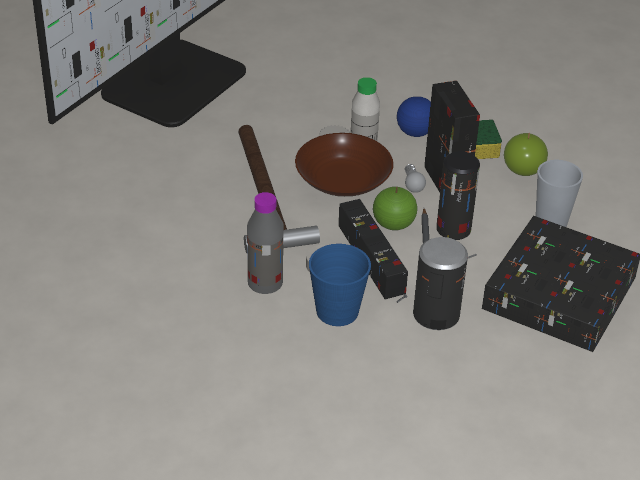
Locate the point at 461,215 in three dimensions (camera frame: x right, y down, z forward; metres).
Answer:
(0.209, -0.036, 1.979)

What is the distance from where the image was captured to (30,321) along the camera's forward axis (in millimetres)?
1860

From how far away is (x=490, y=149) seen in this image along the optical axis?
84.90 inches

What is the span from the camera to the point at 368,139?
7.035 feet

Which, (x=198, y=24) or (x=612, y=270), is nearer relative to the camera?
(x=612, y=270)

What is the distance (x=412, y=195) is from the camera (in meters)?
2.011

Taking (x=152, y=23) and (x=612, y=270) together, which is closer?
(x=612, y=270)

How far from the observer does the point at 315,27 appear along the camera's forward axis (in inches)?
96.69

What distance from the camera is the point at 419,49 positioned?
2.410m

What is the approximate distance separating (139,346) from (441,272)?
1.389 ft

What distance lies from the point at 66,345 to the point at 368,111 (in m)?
0.621

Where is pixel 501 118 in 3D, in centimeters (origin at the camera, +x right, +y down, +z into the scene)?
(30.6, -20.5, 225.6)

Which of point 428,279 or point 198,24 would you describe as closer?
point 428,279

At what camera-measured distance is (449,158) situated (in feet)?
6.388

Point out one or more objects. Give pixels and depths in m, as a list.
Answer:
- box [449, 127]: 2.006 m
- can [440, 283]: 1.805 m

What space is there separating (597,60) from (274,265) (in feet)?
2.759

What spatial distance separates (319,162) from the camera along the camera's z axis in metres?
2.137

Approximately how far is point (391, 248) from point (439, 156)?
8.53 inches
